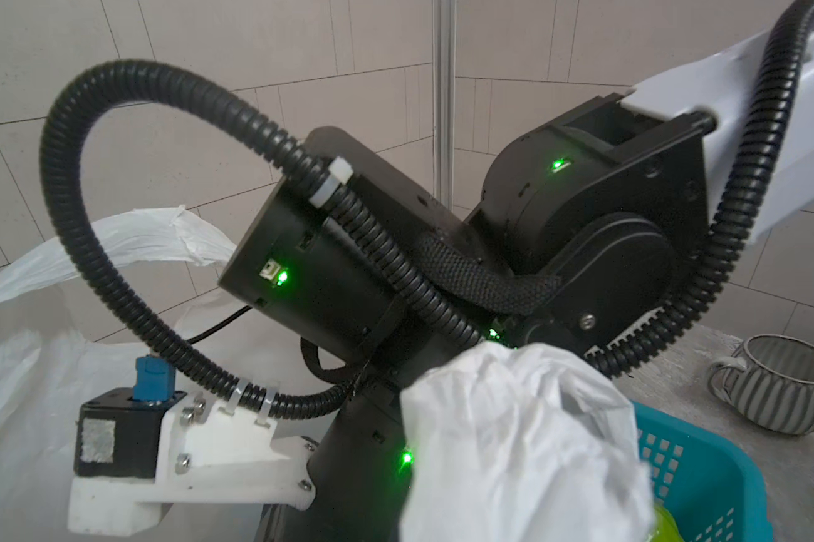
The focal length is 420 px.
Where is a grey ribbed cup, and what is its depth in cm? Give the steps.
Pixel: (775, 380)
Edges: (758, 425), (796, 338)
Span in the image = √((796 - 758)² + (425 - 338)²) = 95 px
Real span ≈ 11.0 cm
Depth = focal length × real span / span in the image = 420 × 11.0 / 95 = 48.6 cm
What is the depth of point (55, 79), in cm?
45.1
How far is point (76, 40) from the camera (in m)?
0.455
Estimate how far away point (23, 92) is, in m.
0.436
